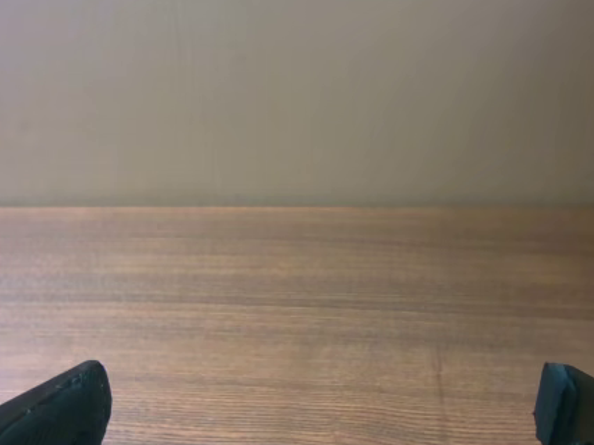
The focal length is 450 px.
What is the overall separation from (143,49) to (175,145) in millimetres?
128

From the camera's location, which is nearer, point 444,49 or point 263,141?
point 444,49

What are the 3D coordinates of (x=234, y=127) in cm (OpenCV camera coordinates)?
(-8.3, -12.9, 61.9)

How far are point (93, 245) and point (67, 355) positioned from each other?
20.5 centimetres

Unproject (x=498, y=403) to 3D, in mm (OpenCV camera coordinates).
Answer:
(144, 130, 311)

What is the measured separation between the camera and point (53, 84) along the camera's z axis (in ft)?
2.037

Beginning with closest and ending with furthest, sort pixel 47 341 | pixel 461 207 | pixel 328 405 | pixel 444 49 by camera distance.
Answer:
1. pixel 328 405
2. pixel 47 341
3. pixel 444 49
4. pixel 461 207

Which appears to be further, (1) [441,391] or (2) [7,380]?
(2) [7,380]

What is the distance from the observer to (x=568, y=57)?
1.734ft

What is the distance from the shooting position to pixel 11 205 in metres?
0.706

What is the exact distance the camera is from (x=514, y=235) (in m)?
0.530

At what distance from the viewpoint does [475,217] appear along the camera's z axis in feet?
1.897

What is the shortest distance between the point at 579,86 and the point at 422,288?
346 mm

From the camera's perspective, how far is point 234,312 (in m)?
0.429

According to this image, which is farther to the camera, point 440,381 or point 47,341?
point 47,341

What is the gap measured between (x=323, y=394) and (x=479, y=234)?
1.021ft

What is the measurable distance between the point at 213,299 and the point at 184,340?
0.195 feet

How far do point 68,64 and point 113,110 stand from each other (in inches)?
2.99

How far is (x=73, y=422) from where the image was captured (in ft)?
0.277

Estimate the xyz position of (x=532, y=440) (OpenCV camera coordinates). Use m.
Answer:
(0.154, 0.143, 0.283)

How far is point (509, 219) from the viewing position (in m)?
0.569

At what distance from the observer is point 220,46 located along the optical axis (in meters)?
0.574

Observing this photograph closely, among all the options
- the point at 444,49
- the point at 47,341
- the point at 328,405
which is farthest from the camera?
the point at 444,49
